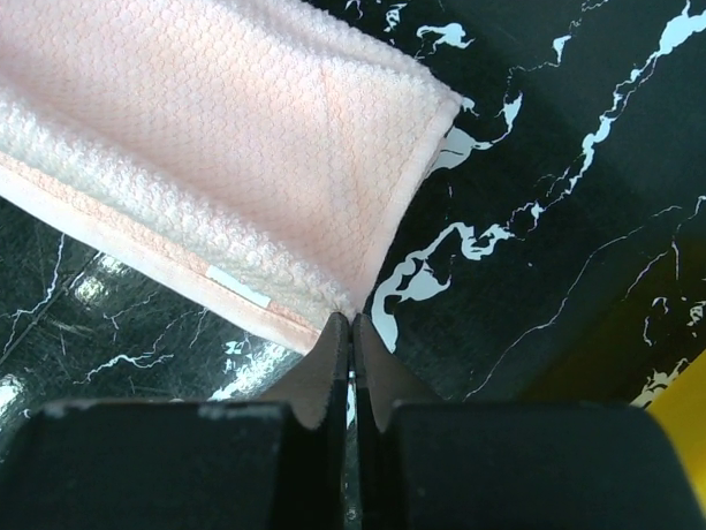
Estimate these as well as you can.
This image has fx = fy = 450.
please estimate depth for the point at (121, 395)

Roughly 21.2 centimeters.

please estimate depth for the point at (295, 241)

Roughly 16.9 centimeters.

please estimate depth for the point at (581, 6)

Roughly 19.1 centimeters.

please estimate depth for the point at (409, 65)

Roughly 18.0 centimeters.

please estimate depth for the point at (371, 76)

Roughly 17.9 centimeters.

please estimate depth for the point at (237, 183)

Roughly 18.0 centimeters.

